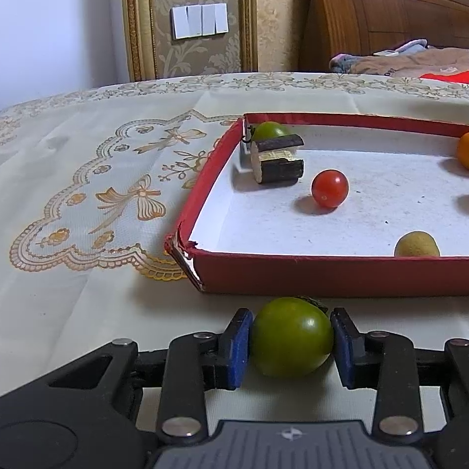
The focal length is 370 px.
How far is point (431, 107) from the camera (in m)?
0.486
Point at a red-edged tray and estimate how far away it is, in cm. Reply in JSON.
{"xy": [243, 237], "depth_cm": 23.1}
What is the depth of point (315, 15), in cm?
113.0
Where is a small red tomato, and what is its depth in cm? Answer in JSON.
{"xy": [331, 186], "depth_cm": 24.8}
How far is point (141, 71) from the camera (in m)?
0.819
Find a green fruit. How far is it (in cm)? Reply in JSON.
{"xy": [290, 331], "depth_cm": 13.1}
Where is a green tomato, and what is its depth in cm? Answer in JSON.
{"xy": [265, 130], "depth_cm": 29.8}
